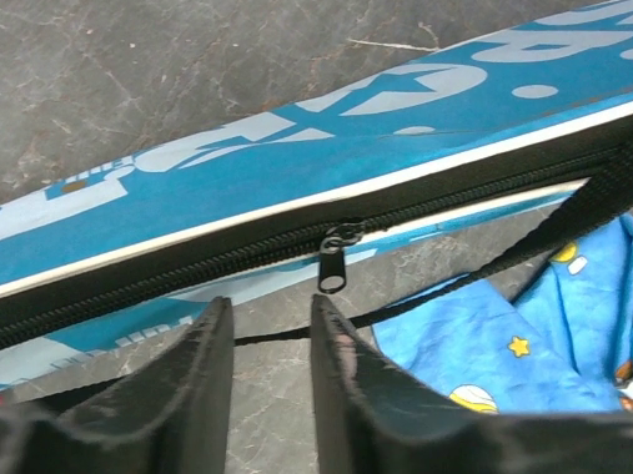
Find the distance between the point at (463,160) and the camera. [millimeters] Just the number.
157
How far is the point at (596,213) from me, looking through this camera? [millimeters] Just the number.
148
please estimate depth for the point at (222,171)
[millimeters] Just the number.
195
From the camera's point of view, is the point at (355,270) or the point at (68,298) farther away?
point at (355,270)
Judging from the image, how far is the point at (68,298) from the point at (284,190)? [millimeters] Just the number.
73
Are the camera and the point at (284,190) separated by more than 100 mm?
Yep
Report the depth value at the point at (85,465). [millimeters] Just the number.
41
